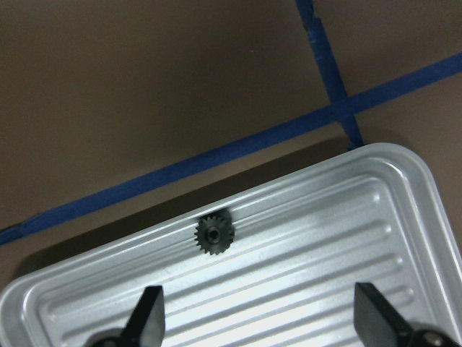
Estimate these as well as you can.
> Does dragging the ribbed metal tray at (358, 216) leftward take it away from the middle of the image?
No.
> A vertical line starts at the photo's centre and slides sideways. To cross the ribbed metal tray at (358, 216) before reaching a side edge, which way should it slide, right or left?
Right.
